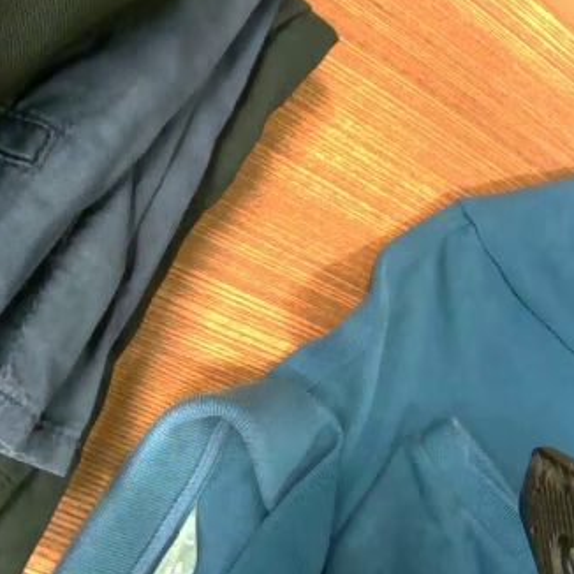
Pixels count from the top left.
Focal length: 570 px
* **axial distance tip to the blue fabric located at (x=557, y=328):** 7.8 inches
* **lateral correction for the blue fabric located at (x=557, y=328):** Right
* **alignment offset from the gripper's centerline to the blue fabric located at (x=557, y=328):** 6.6 inches to the right; 3.6 inches down
